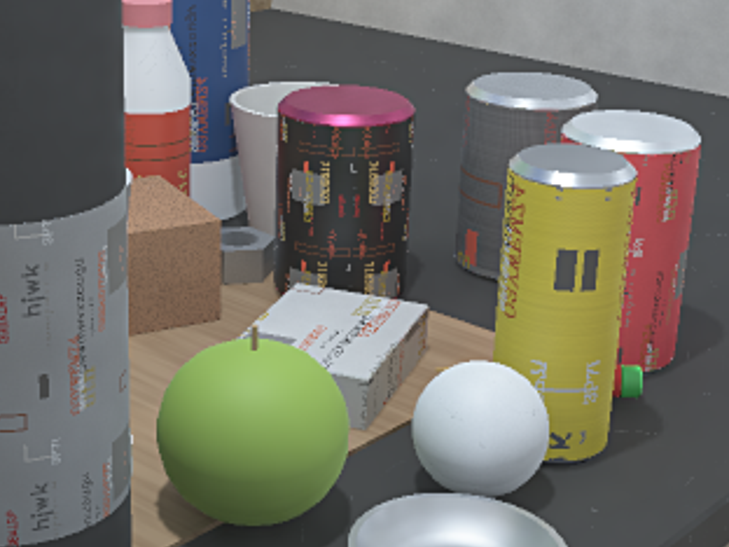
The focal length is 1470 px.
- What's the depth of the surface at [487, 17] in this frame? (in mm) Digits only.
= 1431
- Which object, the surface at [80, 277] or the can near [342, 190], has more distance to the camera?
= can near [342, 190]
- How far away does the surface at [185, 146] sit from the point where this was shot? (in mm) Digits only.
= 852
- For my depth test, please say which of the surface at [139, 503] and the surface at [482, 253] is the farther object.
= surface at [482, 253]
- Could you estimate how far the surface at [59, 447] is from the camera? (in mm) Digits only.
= 485
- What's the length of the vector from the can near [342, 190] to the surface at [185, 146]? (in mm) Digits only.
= 128
